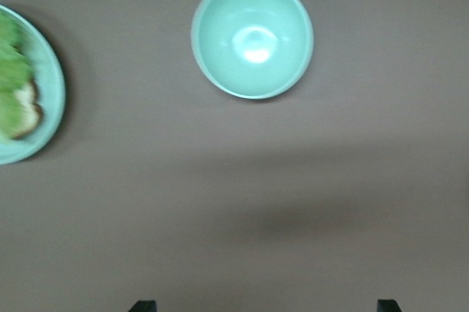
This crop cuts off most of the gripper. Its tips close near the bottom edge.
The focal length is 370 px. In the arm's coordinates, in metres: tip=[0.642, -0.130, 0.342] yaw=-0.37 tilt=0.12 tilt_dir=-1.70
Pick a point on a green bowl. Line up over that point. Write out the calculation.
Green bowl: at (253, 34)
Spot straight below the gripper: (275, 160)
Gap right in the image ≈ -0.023 m
Gap up in the image ≈ 0.163 m
Image right, in the arm's axes = (cos(yaw), sin(yaw)) = (cos(-0.37), sin(-0.37)) = (0.932, -0.362)
Image up, in the arm's axes = (-sin(yaw), cos(yaw)) = (0.362, 0.932)
Move = gap right · image right + gap up · image up = -0.023 · (0.932, -0.362) + 0.163 · (0.362, 0.932) = (0.038, 0.160) m
New position = tip + move = (0.642, -0.130) + (0.038, 0.160) = (0.680, 0.030) m
Length of the move = √(0.038² + 0.160²) = 0.164 m
Lined up already (within 0.02 m)? 0.164 ≥ 0.02, so no
